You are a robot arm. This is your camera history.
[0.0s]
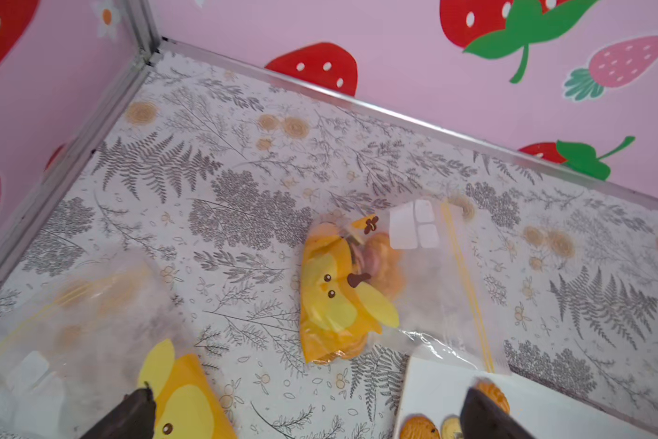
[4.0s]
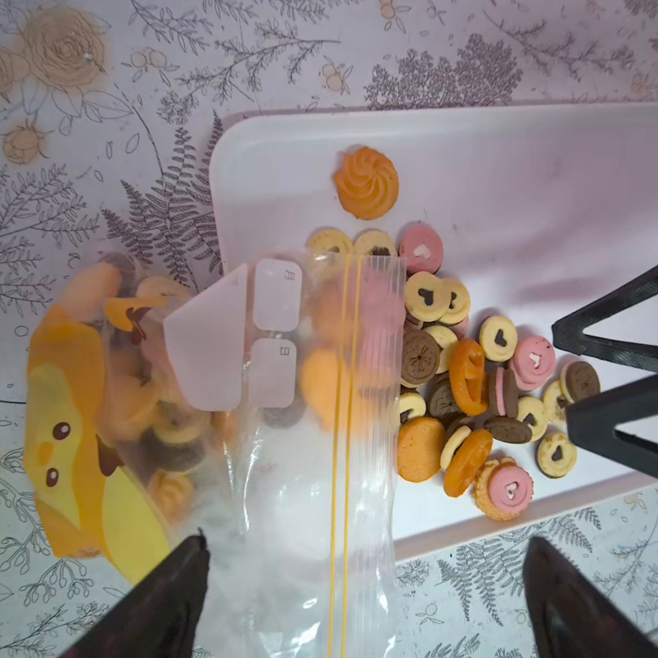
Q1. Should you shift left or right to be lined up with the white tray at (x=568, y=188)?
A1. right

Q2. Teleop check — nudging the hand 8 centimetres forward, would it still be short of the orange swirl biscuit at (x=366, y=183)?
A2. Yes

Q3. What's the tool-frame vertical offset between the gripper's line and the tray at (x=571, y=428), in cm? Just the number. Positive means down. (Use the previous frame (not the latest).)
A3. 24

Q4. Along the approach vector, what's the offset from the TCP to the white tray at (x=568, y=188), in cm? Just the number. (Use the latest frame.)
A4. 23

